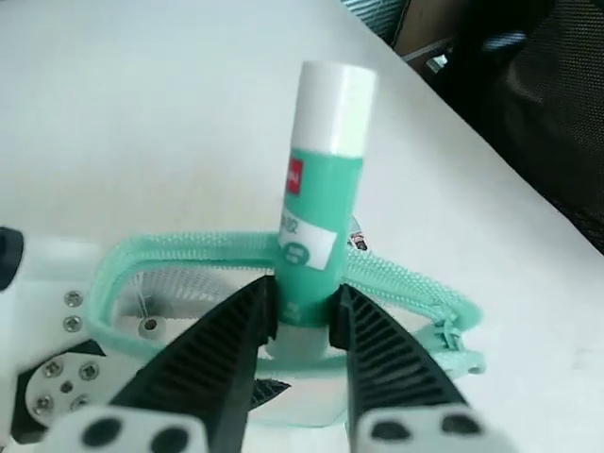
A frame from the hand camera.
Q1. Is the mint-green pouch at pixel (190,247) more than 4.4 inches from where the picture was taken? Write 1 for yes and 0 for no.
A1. 1

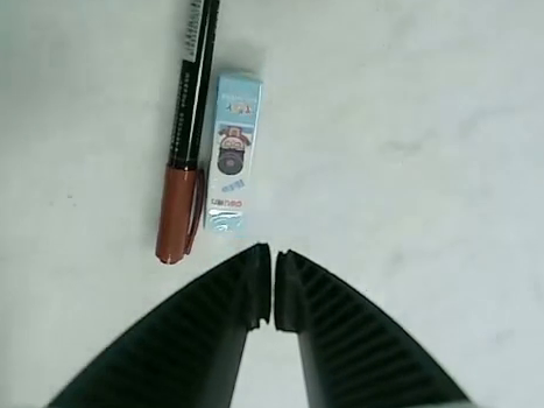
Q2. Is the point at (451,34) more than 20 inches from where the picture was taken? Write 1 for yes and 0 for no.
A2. 0

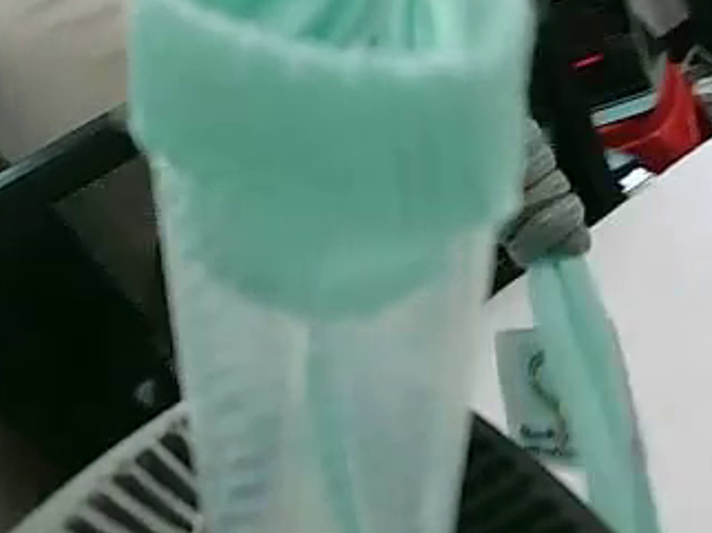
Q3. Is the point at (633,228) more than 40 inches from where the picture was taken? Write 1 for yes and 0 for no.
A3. 0

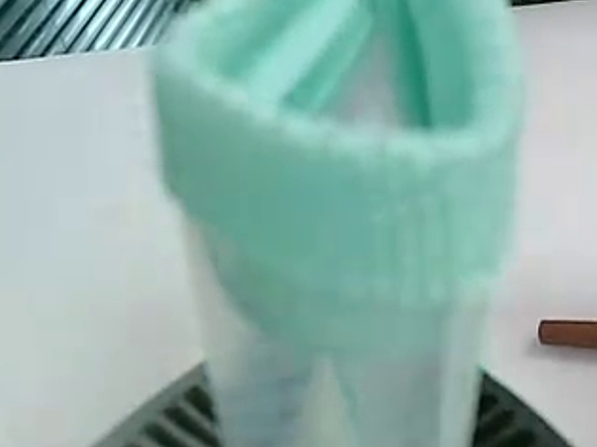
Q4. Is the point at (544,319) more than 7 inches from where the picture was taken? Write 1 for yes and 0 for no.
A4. 1

